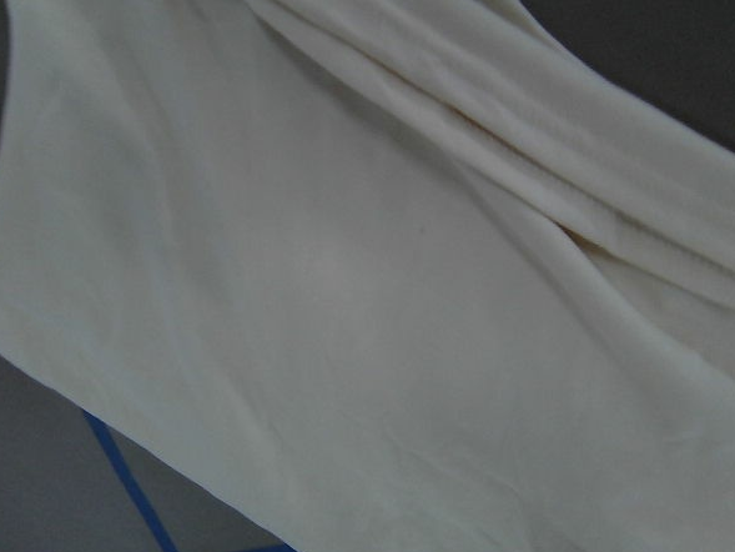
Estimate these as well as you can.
From the lens, the spot at pixel x=321, y=227 is about 24.7 centimeters away.
The spot at pixel x=468, y=260 sits 25.1 centimeters from the camera.
The distance between the lens and the spot at pixel x=363, y=402 is 28.0 centimeters.
The distance between the lens and the spot at pixel x=102, y=291 is 28.3 centimeters.
Along the camera's viewing axis, the spot at pixel x=107, y=299 is 28.4 centimeters out.
